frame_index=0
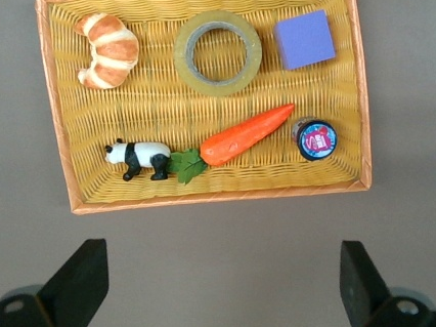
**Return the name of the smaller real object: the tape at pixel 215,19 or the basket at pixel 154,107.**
tape

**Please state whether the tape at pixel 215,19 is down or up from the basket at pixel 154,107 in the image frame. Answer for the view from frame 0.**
up

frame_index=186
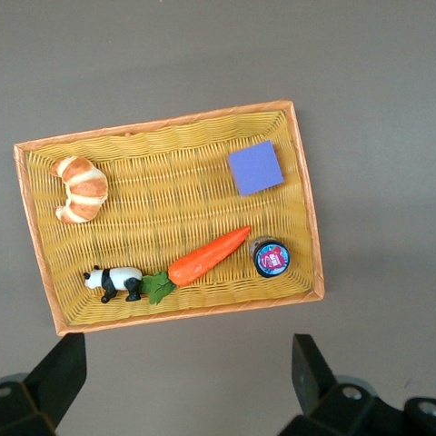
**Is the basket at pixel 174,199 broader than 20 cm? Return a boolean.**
True

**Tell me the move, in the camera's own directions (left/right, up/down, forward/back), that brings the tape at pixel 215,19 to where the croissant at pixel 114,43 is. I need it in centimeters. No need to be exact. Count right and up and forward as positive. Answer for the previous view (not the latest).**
[-13, -3, 0]

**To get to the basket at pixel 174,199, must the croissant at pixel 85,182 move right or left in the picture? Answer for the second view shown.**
right

